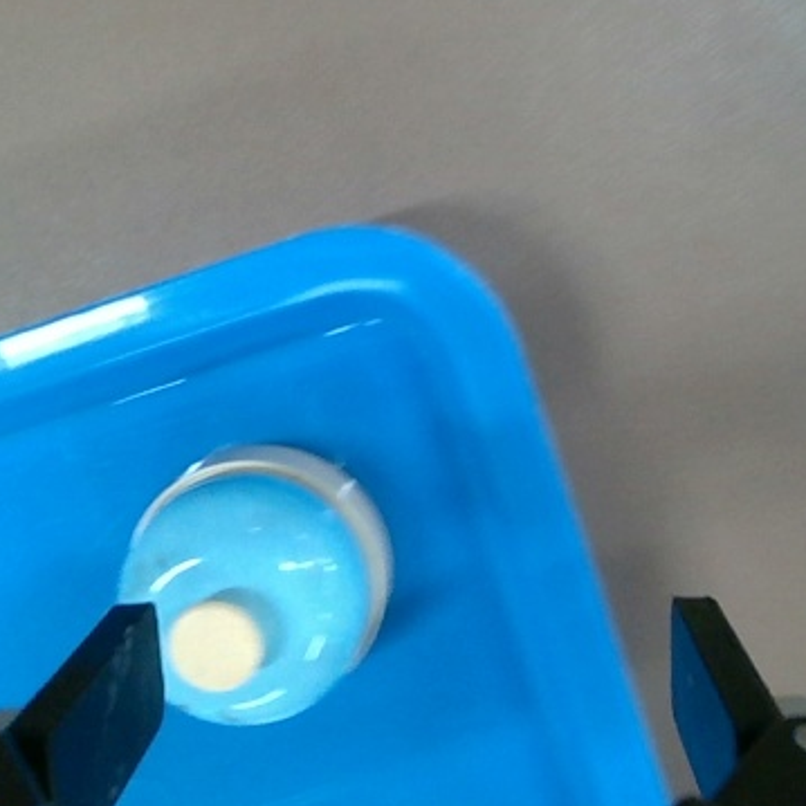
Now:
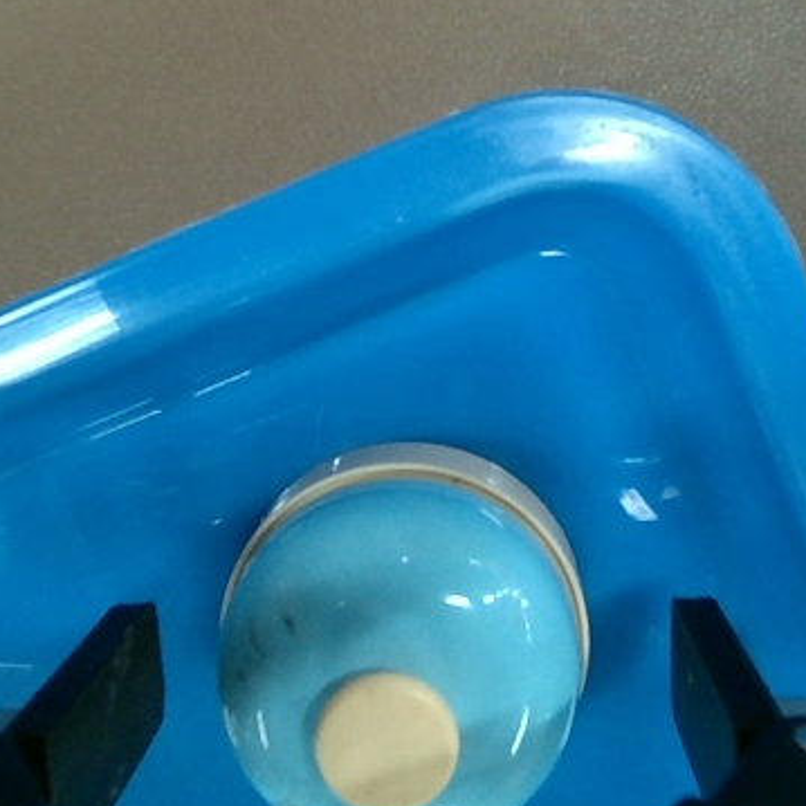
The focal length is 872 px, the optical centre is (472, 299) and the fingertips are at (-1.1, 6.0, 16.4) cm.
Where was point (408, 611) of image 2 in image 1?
[244, 563]
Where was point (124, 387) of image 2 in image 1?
[82, 389]
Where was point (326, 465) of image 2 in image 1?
[219, 451]
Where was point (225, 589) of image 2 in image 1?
[135, 536]
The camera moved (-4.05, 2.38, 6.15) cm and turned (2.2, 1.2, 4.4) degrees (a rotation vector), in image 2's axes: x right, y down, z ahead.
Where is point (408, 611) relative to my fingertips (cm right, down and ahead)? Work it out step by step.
Same point in image 1: (244, 563)
Lens distortion: small
Without the rotation = (244, 563) rotated by (-2.2, -1.2, -4.4) degrees = (244, 619)
Shift in x = 244 − 408 = -164 px
Pixels from centre = 244 − 472 = -228 px
Depth = (focal length × move right − pixels from centre × move ahead) / shift = (872 × (-4.05) − (-228) × 6.15) / (-164) = (-3531.6 − (-1402.2)) / (-164) = -2129.4 / (-164) = 13.0 cm
Right of the camera = (x − centre x) × depth / focal length = (408 − 472) × 13.0 / 872 = -1.0 cm
Down from the camera = (y − centre y) × depth / focal length = (611 − 299) × 13.0 / 872 = 4.7 cm
Offset = (right, down, depth) − fingertips = (-1.0, 4.7, 13.0) − (-1.1, 6.0, 16.4) = (0.1, -1.3, -3.4) cm
Would closing now pinch that exact spot? maybe
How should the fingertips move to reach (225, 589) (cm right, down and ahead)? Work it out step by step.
Same point in image 1: (135, 536)
Lens distortion: small
Without the rotation = (135, 536) rotated by (-2.2, -1.2, -4.4) degrees = (131, 601)
Shift in x = 131 − 225 = -94 px
Pixels from centre = 131 − 472 = -341 px
Depth = (focal length × move right − pixels from centre × move ahead) / shift = (872 × (-4.05) − (-341) × 6.15) / (-94) = (-3531.6 − (-2097.15)) / (-94) = -1434.45 / (-94) = 15.3 cm
Right of the camera = (x − centre x) × depth / focal length = (225 − 472) × 15.3 / 872 = -4.3 cm
Down from the camera = (y − centre y) × depth / focal length = (589 − 299) × 15.3 / 872 = 5.1 cm
Offset = (right, down, depth) − fingertips = (-4.3, 5.1, 15.3) − (-1.1, 6.0, 16.4) = (-3.2, -0.9, -1.1) cm
Would closing now pinch that exact spot? maybe
